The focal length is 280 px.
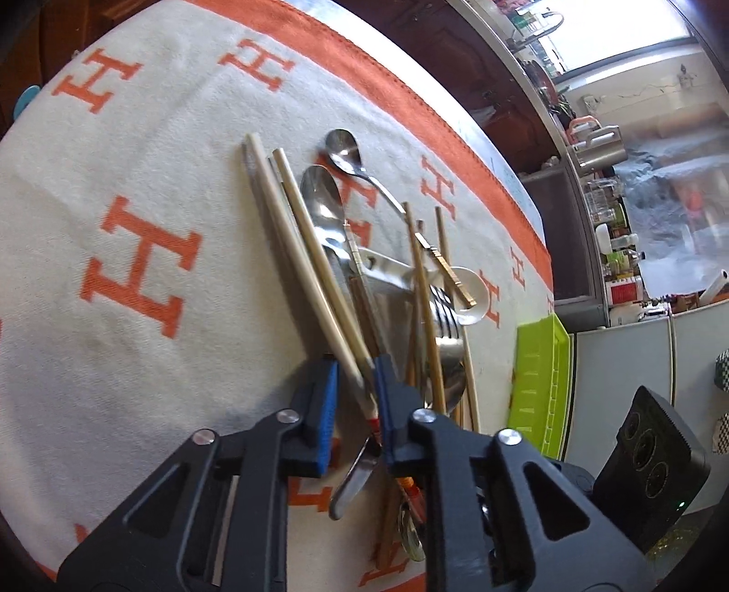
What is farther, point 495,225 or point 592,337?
point 592,337

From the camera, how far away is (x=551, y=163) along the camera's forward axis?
82.8 cm

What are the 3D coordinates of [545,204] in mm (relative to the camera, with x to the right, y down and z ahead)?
(681, -296, 817)

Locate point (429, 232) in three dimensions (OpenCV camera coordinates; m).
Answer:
(0.051, -0.037, 0.189)

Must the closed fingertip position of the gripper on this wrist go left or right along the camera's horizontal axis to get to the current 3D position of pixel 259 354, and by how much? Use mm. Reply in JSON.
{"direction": "left", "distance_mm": 39}

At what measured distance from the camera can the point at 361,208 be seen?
0.15 m

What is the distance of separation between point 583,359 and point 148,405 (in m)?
0.87

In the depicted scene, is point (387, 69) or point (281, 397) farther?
point (387, 69)

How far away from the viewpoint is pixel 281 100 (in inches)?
5.16

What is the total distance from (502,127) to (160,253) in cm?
108.3

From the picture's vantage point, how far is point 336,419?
0.12 m

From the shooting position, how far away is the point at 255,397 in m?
0.10

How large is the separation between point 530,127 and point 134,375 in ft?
3.77

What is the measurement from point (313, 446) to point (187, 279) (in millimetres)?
74

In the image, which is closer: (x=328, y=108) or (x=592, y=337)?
(x=328, y=108)

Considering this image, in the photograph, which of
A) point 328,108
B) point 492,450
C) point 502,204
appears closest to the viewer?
point 492,450

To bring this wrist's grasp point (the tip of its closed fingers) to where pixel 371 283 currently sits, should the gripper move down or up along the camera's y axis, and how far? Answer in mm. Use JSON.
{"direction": "up", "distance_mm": 36}

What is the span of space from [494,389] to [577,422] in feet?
1.99

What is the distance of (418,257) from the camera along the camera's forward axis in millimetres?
152

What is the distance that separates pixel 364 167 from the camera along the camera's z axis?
161 millimetres

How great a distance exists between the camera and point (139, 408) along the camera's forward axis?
0.230 feet

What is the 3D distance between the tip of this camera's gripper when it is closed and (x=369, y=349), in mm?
8

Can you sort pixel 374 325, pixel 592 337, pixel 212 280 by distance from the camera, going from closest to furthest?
pixel 212 280 → pixel 374 325 → pixel 592 337

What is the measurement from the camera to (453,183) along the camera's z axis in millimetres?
229

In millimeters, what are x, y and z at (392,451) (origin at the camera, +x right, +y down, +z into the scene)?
(10, 46, 68)

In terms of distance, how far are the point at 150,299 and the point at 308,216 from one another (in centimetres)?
7.3

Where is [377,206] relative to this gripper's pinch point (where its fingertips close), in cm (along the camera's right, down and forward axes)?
(1.2, -8.2, 2.9)
